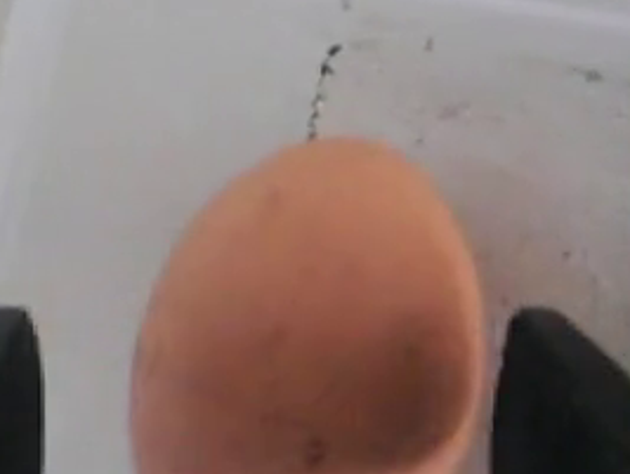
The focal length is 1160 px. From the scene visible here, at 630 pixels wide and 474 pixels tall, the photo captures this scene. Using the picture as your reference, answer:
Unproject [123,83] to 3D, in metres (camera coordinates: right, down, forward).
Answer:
(-0.033, -0.026, 0.199)

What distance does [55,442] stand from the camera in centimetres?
20.3

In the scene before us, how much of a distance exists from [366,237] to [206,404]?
2.7 cm

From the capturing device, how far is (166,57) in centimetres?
19.4

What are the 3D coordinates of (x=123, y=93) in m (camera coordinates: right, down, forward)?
(-0.033, -0.025, 0.199)

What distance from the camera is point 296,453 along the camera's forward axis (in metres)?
0.131

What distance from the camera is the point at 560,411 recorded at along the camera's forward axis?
10.1cm

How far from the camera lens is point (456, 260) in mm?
135

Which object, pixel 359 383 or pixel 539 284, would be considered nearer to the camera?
pixel 359 383

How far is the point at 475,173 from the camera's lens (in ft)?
0.545

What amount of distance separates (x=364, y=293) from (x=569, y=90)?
1.93 inches

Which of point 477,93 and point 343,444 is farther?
point 477,93

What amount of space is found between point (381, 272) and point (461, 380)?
0.015 metres

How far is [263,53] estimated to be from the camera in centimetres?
18.5

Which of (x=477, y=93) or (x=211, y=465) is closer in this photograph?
(x=211, y=465)

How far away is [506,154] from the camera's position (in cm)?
16.4

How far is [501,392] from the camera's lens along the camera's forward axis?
0.120m

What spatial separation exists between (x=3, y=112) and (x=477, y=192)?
9.5cm

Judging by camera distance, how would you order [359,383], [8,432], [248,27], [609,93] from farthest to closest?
1. [248,27]
2. [609,93]
3. [359,383]
4. [8,432]

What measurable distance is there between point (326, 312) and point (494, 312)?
0.041 metres

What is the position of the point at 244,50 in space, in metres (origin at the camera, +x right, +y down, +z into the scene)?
(-0.011, -0.030, 0.186)

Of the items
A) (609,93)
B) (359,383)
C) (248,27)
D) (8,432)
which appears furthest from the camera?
(248,27)
